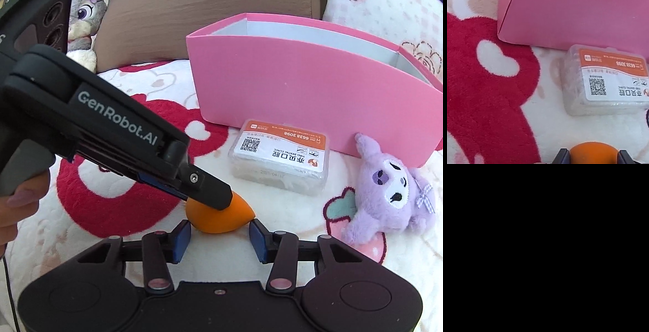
Does the pink cardboard box seen at [590, 8] sit beyond the 100 mm mark from the camera? Answer yes or no.
Yes
What distance is point [563, 96] from the camera at?
Seen from the camera, point [563, 96] lies at a depth of 197 mm.
In three-dimensional space, how far apart are the pink cardboard box seen at [590, 8] and point [486, 141]?
The 3D distance between the pink cardboard box seen at [590, 8] and point [486, 141] comes to 123 mm.
Tell me the distance between the camera and point [482, 103].
Seen from the camera, point [482, 103] lies at a depth of 163 mm.
